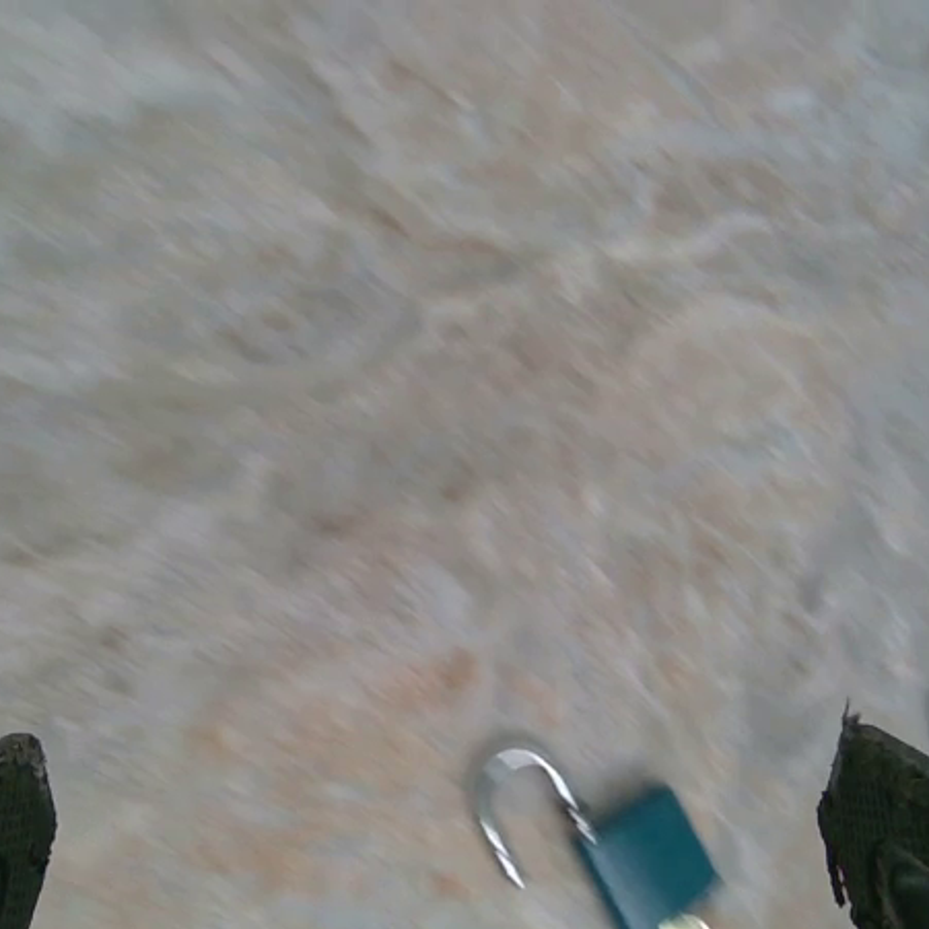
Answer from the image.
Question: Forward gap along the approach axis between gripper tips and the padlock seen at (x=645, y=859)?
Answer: approximately 9.8 centimeters

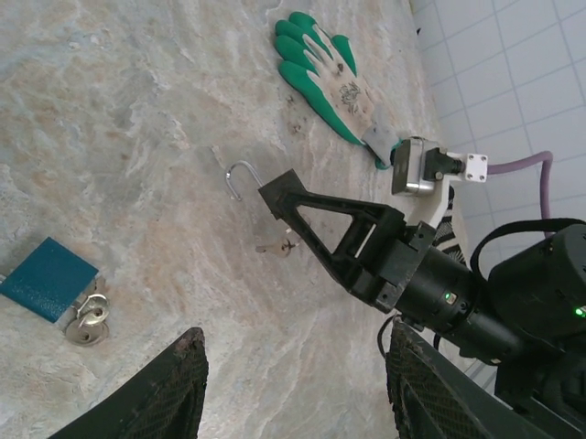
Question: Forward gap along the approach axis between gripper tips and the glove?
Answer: approximately 36.1 centimeters

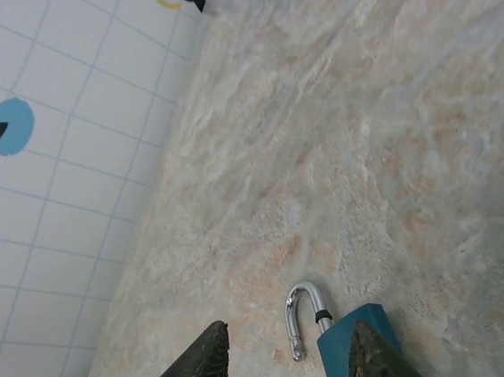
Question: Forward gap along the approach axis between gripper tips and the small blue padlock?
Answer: approximately 3.8 centimeters

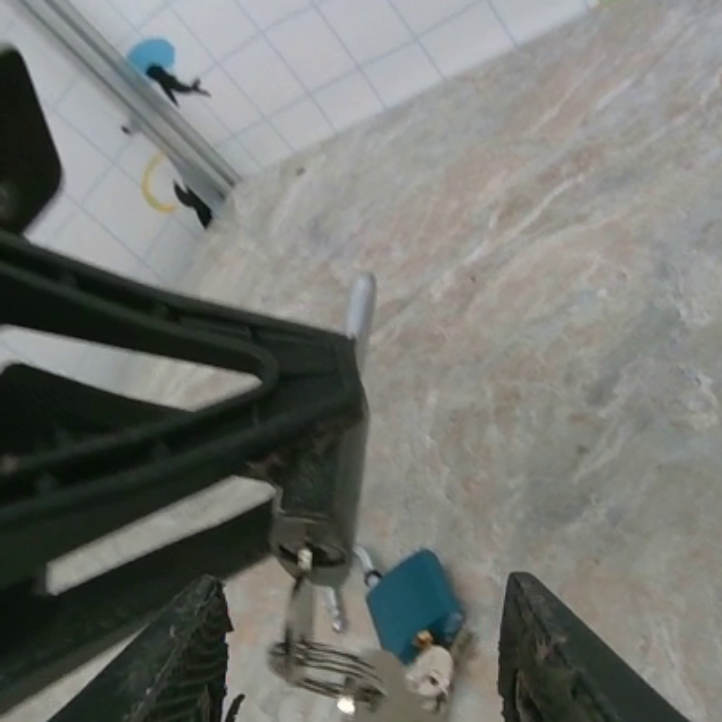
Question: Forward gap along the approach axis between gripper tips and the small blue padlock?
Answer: approximately 14.6 centimeters

